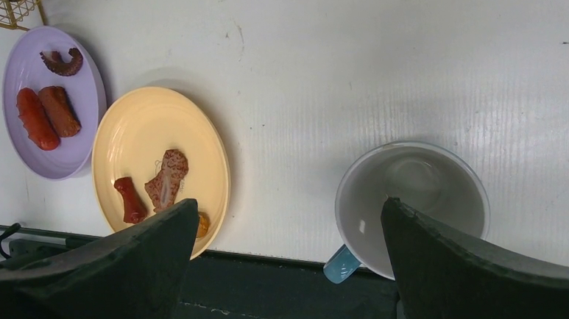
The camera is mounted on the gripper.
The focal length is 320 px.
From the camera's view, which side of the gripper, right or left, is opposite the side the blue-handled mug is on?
left
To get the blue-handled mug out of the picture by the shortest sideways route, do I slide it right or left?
right
